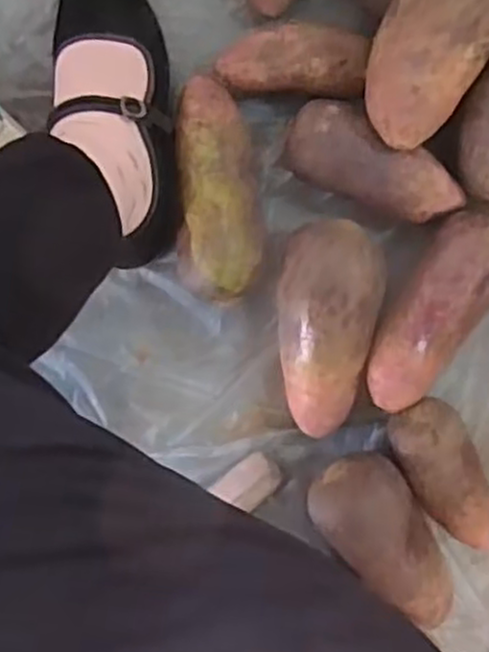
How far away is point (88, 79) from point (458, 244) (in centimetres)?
31.2

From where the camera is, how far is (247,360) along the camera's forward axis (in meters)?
0.64

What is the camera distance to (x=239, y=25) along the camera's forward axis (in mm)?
621

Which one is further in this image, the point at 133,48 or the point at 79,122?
the point at 133,48

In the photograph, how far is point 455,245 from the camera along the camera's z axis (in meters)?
0.57

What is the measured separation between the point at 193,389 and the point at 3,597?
0.36 metres

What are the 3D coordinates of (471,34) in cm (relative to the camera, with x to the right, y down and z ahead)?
(15.6, -20.0, 49.9)

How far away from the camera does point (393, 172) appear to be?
565 millimetres

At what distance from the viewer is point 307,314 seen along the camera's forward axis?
566 millimetres

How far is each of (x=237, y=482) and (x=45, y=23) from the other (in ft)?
1.34

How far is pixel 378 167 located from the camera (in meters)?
0.56

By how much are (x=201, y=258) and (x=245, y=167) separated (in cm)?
8.1

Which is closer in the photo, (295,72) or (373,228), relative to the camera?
(295,72)

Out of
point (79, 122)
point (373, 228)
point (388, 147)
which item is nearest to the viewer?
point (79, 122)

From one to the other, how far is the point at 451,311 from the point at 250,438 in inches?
7.86

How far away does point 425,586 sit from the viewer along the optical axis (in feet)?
1.97

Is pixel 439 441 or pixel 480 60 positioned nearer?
pixel 480 60

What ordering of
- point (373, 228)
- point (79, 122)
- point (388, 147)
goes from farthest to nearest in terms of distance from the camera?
point (373, 228)
point (388, 147)
point (79, 122)

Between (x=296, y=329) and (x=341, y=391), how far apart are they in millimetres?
61

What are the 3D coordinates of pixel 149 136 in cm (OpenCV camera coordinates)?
(-7.2, -14.3, 55.6)

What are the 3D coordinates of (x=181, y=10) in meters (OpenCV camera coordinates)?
(-0.053, -0.265, 0.610)

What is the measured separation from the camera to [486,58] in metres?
0.52

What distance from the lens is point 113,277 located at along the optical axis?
2.068ft
